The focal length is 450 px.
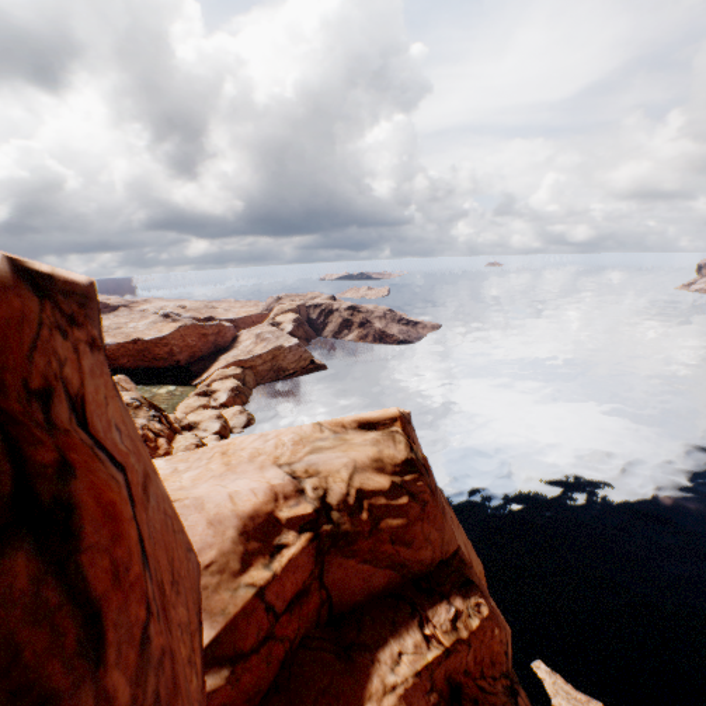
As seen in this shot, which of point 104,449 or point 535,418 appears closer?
point 104,449

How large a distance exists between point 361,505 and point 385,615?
12.4ft

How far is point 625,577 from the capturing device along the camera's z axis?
35.8 metres

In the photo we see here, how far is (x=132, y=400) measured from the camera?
58330mm

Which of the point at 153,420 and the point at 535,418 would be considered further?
the point at 535,418

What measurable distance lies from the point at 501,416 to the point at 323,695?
61965 millimetres

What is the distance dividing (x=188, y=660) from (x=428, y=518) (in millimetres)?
12975

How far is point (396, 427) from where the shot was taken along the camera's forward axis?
21780mm

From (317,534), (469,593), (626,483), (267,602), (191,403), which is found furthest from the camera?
(191,403)

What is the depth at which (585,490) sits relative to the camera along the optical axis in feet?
158

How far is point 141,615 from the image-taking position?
144 inches

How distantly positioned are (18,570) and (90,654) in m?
0.68

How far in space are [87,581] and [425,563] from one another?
16.6m

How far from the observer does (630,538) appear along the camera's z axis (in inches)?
1589

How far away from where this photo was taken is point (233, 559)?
13.5 m

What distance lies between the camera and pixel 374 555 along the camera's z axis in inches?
641

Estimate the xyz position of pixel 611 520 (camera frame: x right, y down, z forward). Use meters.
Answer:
(25.81, 16.79, 43.09)

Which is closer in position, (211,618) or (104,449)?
(104,449)

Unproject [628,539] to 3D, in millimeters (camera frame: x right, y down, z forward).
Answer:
(25740, 17562, 40214)

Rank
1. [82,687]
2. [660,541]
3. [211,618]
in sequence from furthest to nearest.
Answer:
[660,541]
[211,618]
[82,687]

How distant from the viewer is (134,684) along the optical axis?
3208 mm

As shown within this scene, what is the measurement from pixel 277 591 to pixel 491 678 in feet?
28.0

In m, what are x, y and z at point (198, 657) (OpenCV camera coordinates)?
(-2.41, 4.80, 6.97)
